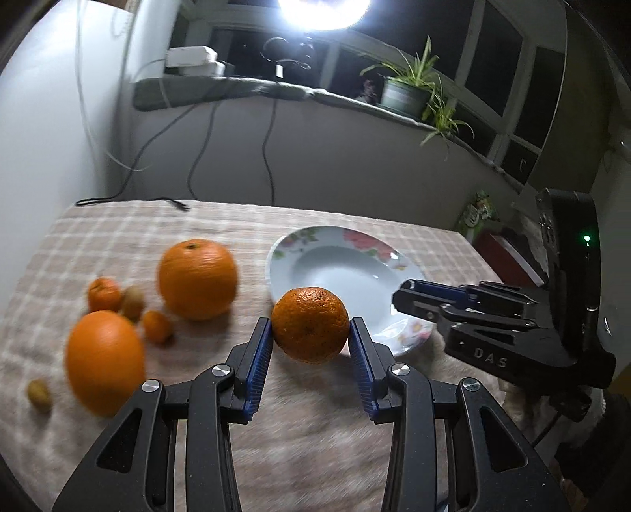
Q1. Determine the physical width of the mandarin.
A1. 3.6 centimetres

Q2. need distance the mandarin located at [310, 324] to the flowered white plate located at [335, 262]
A2. 18.6 centimetres

Q3. Which one is closer up, the mandarin or the checked tablecloth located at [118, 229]?
A3. The mandarin

